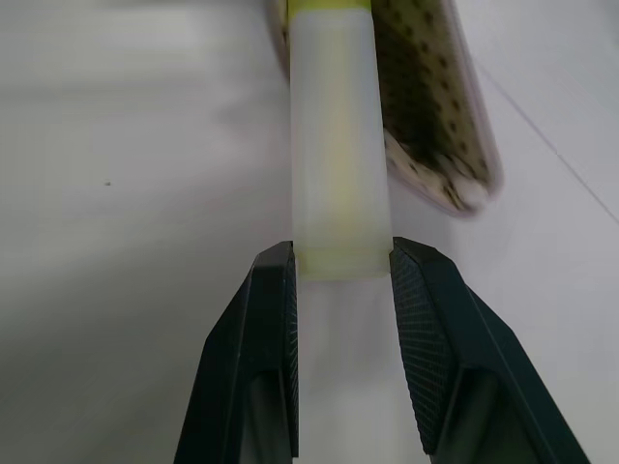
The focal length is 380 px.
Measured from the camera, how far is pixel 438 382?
2.51 inches

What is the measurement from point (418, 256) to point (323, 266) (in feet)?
0.073

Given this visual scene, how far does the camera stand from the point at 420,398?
0.238 ft

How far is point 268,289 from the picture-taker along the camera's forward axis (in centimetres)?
7.2

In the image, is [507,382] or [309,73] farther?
[309,73]

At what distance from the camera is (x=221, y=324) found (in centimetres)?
6.8

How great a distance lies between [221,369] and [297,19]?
0.098 metres

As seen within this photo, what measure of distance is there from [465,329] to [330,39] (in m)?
0.080

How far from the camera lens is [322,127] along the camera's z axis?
95 millimetres

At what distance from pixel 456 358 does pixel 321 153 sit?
0.056 metres

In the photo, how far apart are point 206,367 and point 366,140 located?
0.064 metres

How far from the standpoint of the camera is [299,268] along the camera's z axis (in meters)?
0.092

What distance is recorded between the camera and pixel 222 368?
0.061m

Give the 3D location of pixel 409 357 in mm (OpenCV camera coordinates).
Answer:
(22, 26, 79)

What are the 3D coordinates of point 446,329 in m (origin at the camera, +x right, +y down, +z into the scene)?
(0.023, 0.016, 0.063)

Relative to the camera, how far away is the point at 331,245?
0.088 m

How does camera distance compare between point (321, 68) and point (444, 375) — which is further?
point (321, 68)

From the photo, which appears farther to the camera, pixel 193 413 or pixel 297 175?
pixel 297 175

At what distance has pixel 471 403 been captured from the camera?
0.197ft

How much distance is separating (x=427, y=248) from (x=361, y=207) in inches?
0.72

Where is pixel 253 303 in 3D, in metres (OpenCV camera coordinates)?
(-0.009, 0.013, 0.070)
